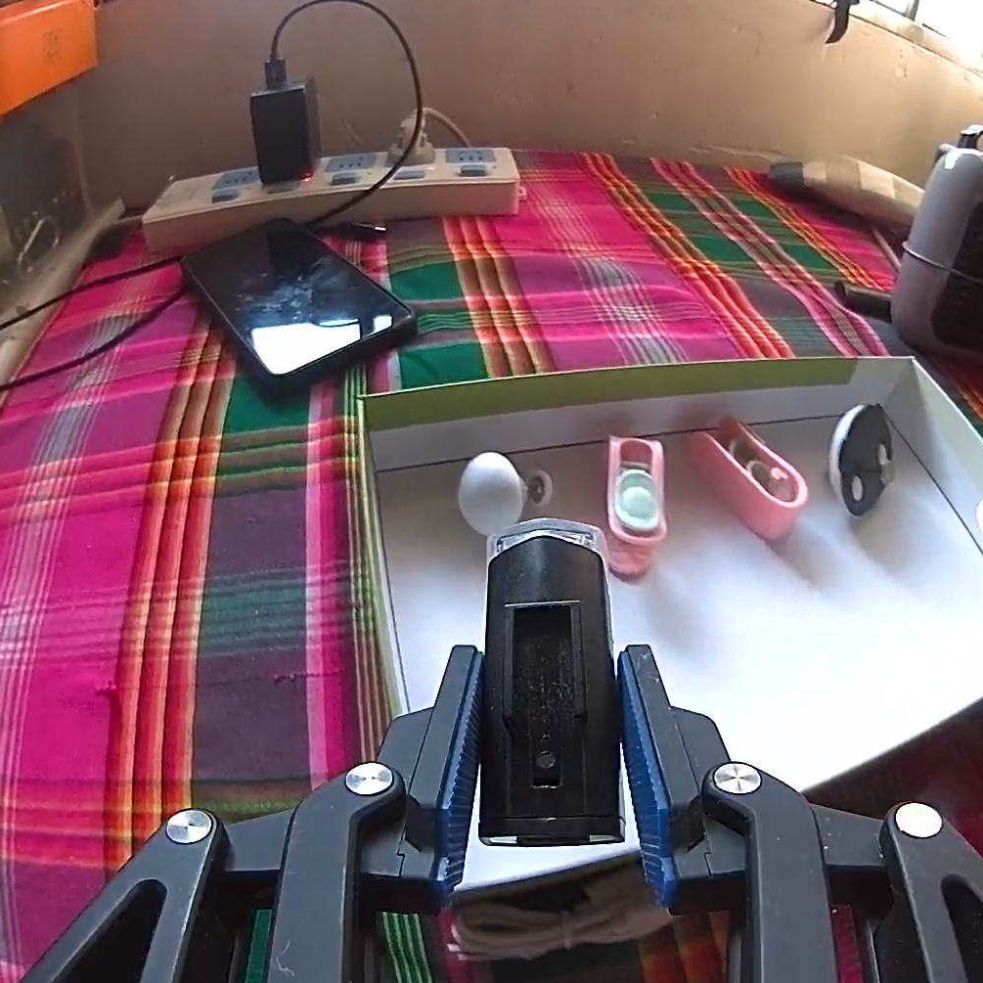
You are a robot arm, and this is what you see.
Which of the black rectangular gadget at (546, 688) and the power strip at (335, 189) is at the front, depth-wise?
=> The black rectangular gadget.
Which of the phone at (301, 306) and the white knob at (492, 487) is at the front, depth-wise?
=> The white knob.
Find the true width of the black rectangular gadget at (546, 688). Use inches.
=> ~1 inch.
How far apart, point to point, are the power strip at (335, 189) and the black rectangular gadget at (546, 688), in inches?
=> ~13 inches.
